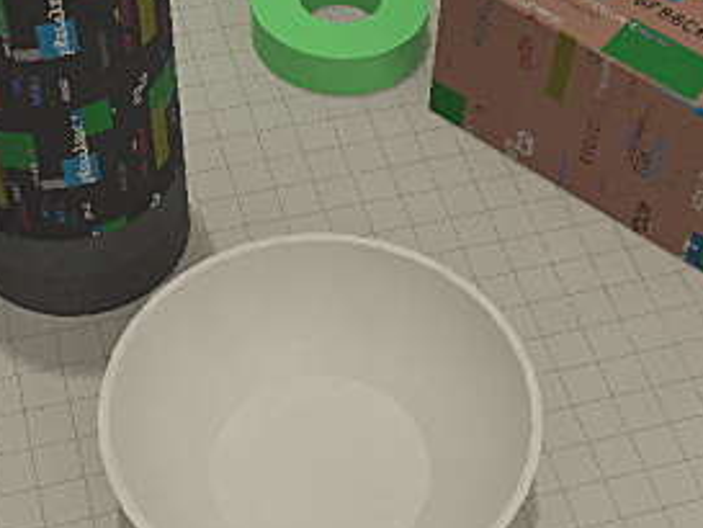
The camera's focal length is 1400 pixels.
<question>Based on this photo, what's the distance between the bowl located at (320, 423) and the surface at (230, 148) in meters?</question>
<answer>0.124</answer>
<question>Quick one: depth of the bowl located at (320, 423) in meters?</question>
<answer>0.440</answer>
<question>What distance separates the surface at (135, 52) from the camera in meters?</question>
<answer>0.394</answer>
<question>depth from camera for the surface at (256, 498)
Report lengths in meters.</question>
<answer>0.423</answer>
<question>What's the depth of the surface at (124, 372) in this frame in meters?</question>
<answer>0.411</answer>
